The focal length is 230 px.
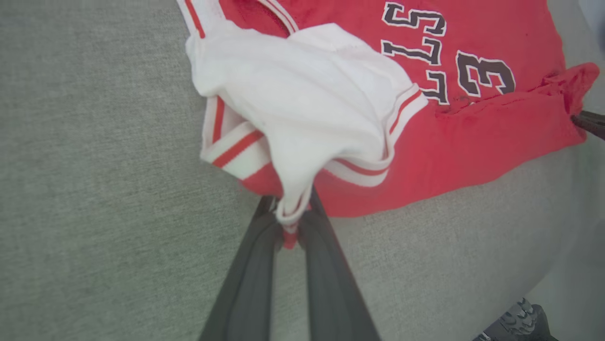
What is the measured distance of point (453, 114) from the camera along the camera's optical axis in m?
0.187

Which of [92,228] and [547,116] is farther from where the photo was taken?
[547,116]

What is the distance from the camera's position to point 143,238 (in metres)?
0.117

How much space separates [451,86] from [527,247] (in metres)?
0.183

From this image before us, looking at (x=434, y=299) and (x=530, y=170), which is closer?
(x=434, y=299)

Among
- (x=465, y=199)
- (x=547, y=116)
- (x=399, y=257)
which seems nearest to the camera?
(x=399, y=257)

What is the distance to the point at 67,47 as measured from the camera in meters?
0.120

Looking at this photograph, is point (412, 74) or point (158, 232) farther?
point (412, 74)

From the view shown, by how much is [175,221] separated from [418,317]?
182mm

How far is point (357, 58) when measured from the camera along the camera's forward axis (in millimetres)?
134

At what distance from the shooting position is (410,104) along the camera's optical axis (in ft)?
0.510

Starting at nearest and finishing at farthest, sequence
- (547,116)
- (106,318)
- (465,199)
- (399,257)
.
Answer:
1. (106,318)
2. (399,257)
3. (465,199)
4. (547,116)

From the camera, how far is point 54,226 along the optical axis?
0.349 feet

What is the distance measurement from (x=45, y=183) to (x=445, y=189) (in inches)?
9.68

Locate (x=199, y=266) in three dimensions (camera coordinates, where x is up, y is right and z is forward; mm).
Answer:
(-55, -55, 123)

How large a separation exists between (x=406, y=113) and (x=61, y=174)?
0.198 metres

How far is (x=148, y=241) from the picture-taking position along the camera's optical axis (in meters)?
0.117

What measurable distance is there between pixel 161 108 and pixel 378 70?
0.125m

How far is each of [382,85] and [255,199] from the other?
9.7cm

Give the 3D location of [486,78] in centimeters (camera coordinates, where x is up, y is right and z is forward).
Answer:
(8.1, 17.7, 21.8)

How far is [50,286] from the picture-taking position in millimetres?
102

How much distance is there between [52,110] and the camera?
11.3cm

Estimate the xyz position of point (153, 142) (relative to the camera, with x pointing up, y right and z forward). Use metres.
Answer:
(0.011, -0.080, 0.125)
